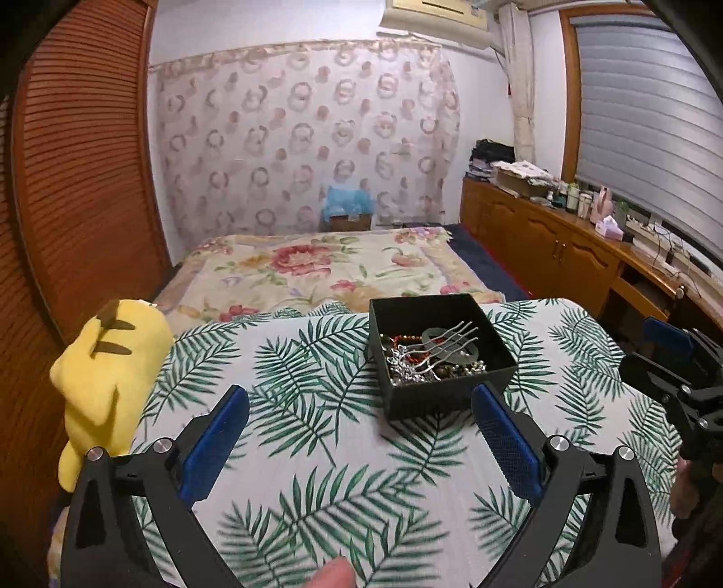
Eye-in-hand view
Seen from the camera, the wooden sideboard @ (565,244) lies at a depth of one thousand one hundred seventy-five millimetres.
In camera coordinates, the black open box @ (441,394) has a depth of two hundred thirty-one millimetres.
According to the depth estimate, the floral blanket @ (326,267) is one thousand one hundred nineteen millimetres from the camera.
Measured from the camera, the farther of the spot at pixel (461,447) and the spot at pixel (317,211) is the spot at pixel (317,211).
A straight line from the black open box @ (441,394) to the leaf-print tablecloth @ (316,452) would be one hundred twenty-two millimetres long.
